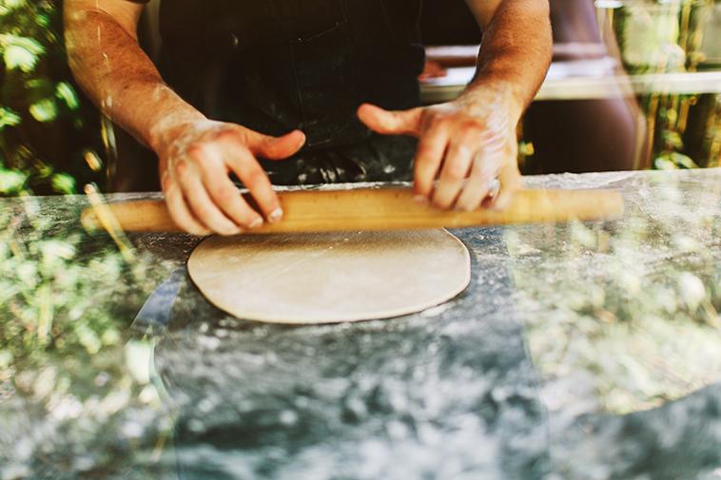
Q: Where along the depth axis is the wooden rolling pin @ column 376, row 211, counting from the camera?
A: ~68.1 cm
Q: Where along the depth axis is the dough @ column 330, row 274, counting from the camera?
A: ~66.3 cm
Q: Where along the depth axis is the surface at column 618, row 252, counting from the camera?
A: ~70.3 cm
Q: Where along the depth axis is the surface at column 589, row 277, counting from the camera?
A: ~66.4 cm
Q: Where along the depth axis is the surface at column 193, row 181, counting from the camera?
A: ~63.8 cm
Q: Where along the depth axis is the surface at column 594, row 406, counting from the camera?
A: ~52.2 cm
